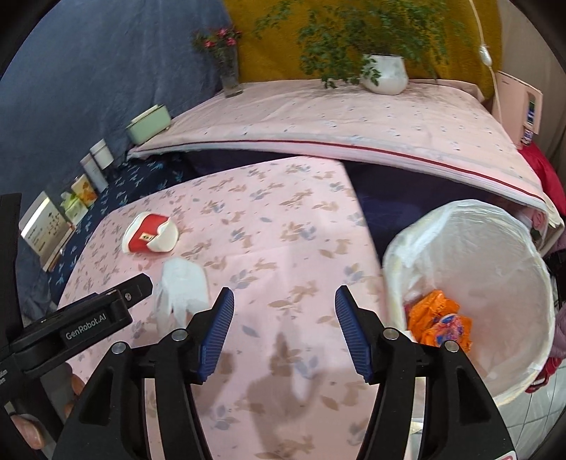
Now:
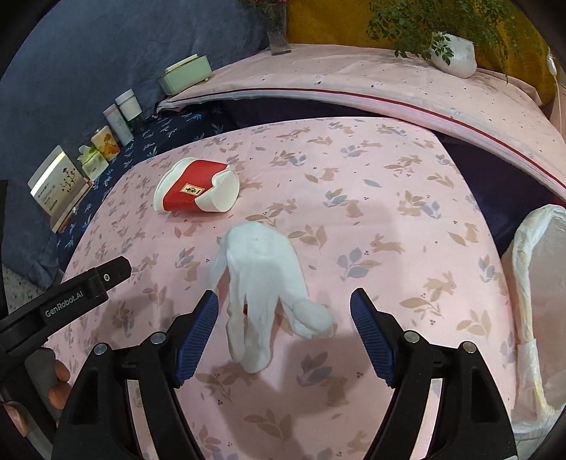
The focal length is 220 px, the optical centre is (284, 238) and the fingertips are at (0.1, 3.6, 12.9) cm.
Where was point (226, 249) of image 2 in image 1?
[162, 276]
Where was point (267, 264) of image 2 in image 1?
[184, 283]
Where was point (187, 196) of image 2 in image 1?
[143, 242]
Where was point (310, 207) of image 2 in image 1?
[219, 243]
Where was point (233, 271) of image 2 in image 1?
[165, 288]
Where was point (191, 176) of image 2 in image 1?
[145, 227]
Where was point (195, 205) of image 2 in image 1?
[148, 248]
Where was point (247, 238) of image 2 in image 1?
[172, 267]
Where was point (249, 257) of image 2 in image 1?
[173, 279]
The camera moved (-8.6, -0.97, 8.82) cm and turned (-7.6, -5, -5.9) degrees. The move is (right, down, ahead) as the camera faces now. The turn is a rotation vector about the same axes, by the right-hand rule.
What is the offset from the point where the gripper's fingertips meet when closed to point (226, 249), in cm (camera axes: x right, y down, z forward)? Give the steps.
Match in image 1: (162, 276)
Lens distortion: too large to triangulate
Depth by eye ≈ 16.4 cm
Right of the camera ≈ -4.5 cm
Down from the camera ≈ 0.9 cm
Offset = (right, down, depth) - fingertips = (-4.5, 0.9, 16.4) - (0.1, 3.6, 12.9) = (-4.6, -2.7, 3.5) cm
Between the fingers? no
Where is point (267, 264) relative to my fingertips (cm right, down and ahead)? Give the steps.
Match in image 1: (184, 283)
Lens distortion: too large to triangulate
Depth by eye ≈ 15.9 cm
Right of the camera = (x - centre x) × depth / focal length = (267 - 284) × 15.9 / 220 = -1.2 cm
Down from the camera = (y - centre y) × depth / focal length = (264 - 238) × 15.9 / 220 = 1.9 cm
Offset = (right, down, depth) - fingertips = (-1.2, 1.9, 15.9) - (0.1, 3.6, 12.9) = (-1.3, -1.7, 3.0) cm
Between the fingers? no
